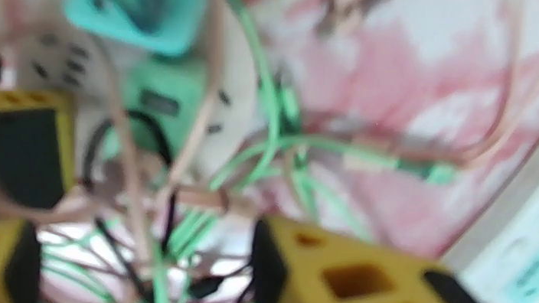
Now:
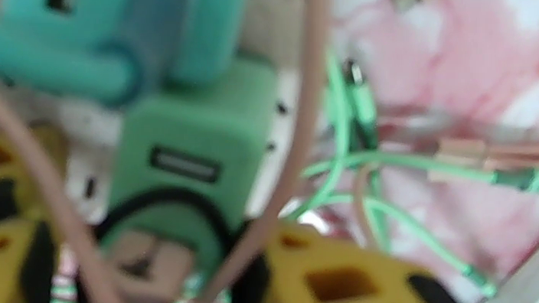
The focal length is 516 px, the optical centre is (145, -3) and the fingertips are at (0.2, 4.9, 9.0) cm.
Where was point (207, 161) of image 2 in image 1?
[172, 100]
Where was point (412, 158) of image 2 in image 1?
[329, 143]
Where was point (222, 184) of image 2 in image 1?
[179, 120]
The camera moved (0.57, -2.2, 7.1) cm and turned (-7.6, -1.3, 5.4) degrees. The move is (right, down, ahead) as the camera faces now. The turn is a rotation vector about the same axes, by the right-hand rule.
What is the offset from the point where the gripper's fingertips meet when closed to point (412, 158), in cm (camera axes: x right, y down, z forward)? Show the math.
Same point in image 1: (329, 143)
Lens distortion: too large to triangulate
Estimated depth: about 14.3 cm
Right of the camera: about 8.7 cm
Down from the camera: about 5.2 cm
From the fingertips = (right, down, depth) - fingertips = (8.7, 5.2, 14.3) - (0.2, 4.9, 9.0) = (8.5, 0.3, 5.3) cm
Between the fingers? no
